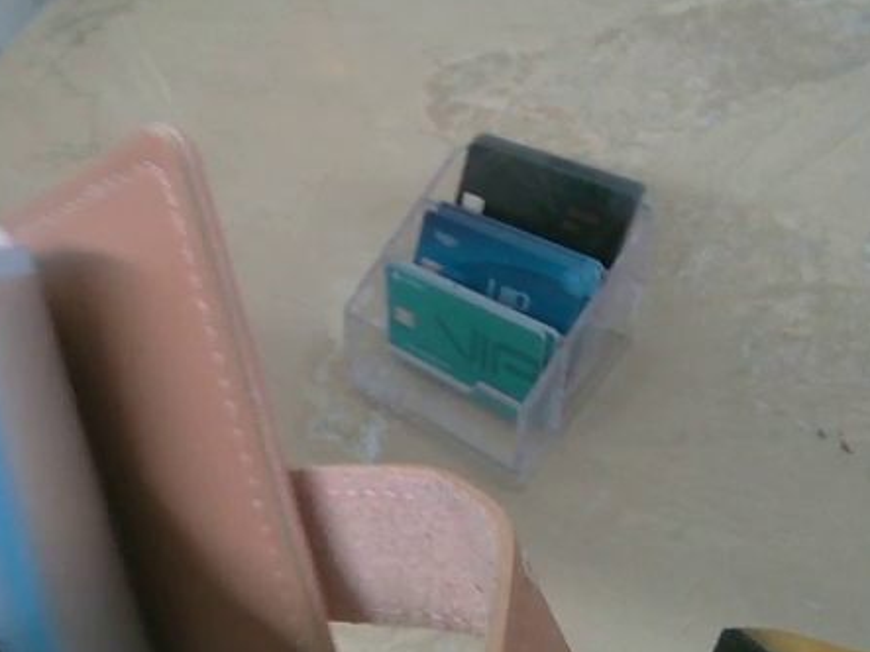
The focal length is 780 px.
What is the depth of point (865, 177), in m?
0.369
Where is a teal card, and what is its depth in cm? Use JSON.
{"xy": [484, 348], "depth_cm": 34.0}
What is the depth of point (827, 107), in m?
0.398
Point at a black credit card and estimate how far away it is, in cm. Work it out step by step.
Location: (580, 207)
Edges: (530, 232), (561, 158)
Apparent span = sqrt((561 - 530)^2 + (232 - 158)^2) = 80 px
Real span: about 3.4 cm
Distance from the camera = focal length * real span / apparent span = 780 * 3.4 / 80 = 33.1 cm
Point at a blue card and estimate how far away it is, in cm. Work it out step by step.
Location: (527, 271)
Edges: (490, 297), (520, 232)
Apparent span = sqrt((520 - 490)^2 + (297 - 232)^2) = 72 px
Real span: about 3.0 cm
Distance from the camera = focal length * real span / apparent span = 780 * 3.0 / 72 = 32.5 cm
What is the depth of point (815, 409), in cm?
31.9
